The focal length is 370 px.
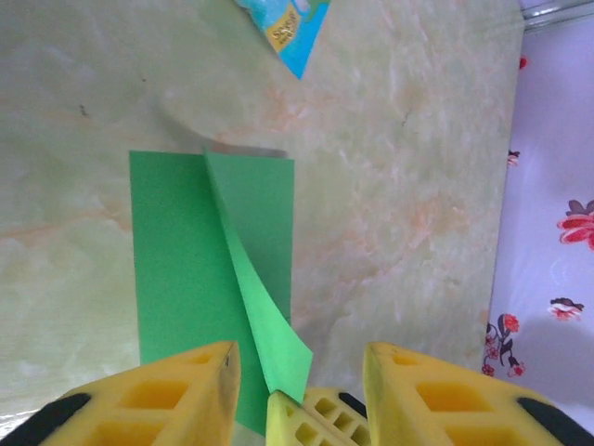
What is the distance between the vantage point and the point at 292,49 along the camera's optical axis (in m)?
0.20

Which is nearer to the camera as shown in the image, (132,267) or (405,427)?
(405,427)

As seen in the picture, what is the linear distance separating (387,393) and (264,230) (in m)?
0.15

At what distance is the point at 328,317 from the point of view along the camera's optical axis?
274 mm

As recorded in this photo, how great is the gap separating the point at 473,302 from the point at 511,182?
25.5cm

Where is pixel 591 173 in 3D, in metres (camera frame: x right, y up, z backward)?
(0.468, 0.078, -0.573)

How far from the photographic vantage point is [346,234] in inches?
11.15

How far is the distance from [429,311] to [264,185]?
286mm

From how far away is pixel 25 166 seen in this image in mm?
132

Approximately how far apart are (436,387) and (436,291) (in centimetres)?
38.2

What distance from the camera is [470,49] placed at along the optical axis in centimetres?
44.6

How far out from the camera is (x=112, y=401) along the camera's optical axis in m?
0.06

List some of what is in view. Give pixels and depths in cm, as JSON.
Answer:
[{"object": "desk", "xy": [418, 186], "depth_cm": 36.8}, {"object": "blue-and-white packet", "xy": [288, 28], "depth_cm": 19.5}]

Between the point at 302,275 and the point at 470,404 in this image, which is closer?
the point at 470,404

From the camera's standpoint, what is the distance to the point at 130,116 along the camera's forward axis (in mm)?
158

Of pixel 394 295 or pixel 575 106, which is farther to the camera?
pixel 575 106

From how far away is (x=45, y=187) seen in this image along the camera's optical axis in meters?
0.14

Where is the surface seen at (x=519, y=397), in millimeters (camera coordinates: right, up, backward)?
(39, -31, -64)
